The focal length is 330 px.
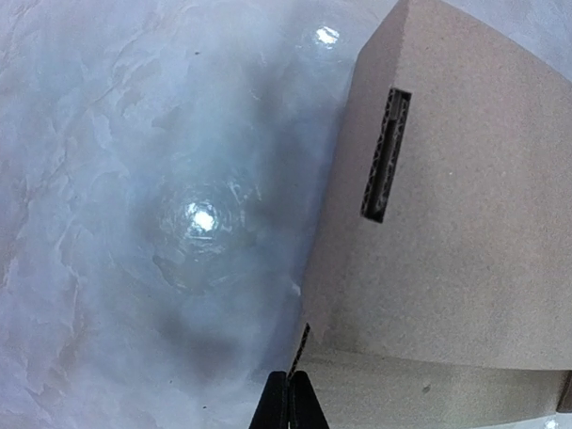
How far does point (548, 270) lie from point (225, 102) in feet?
0.40

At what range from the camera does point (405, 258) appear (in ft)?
0.23

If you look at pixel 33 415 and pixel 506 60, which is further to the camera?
pixel 33 415

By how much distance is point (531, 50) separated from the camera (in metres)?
0.12

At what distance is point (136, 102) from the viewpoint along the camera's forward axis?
11.4 cm

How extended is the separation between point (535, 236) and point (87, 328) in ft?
0.54

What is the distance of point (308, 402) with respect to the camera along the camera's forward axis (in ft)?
0.24

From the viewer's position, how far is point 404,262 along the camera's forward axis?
0.07 meters

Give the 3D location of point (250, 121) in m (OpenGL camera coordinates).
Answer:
(-0.013, 0.034, -0.118)

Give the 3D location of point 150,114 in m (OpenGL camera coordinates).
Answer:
(-0.051, 0.038, -0.115)

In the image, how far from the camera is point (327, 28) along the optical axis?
0.12m

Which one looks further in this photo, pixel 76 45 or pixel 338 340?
pixel 76 45

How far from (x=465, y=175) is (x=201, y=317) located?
102 millimetres

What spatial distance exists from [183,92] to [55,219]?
0.242ft

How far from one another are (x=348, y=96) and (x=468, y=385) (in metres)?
0.13

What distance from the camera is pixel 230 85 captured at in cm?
11.6

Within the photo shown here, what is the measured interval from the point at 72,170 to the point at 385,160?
0.379ft

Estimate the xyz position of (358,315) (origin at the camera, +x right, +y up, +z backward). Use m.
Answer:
(0.016, -0.022, -0.069)

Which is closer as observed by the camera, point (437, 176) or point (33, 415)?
point (437, 176)

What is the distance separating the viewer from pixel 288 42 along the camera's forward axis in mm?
117

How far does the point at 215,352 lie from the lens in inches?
4.80
